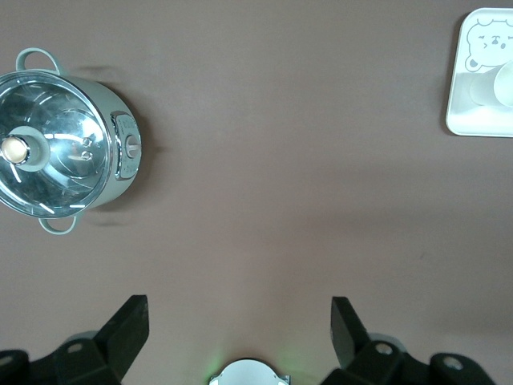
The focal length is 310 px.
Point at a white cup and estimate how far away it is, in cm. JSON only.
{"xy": [492, 86], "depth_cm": 54.8}
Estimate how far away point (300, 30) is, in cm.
57.4
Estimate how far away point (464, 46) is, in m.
0.564
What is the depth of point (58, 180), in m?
0.581
